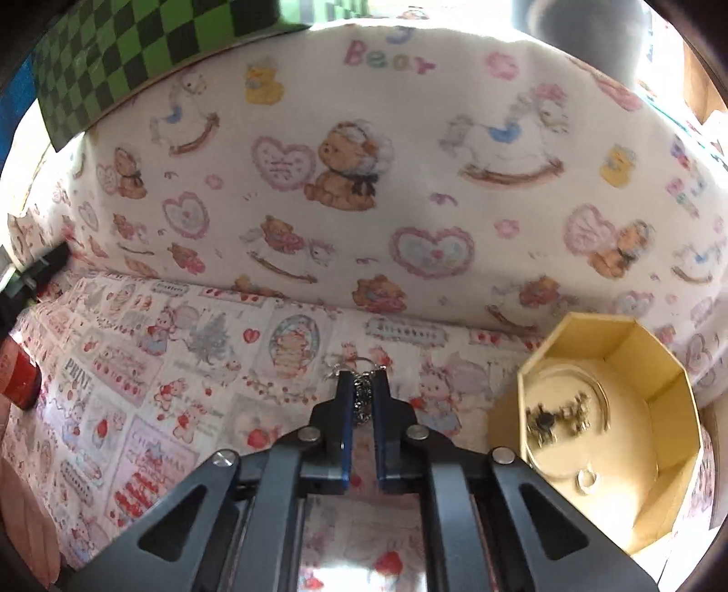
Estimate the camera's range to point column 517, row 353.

13.8 cm

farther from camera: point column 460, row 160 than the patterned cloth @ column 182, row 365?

no

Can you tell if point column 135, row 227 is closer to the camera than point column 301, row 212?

no

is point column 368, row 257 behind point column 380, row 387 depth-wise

yes

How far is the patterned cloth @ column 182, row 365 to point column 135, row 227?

10.2 cm

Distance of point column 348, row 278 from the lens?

14.3 cm

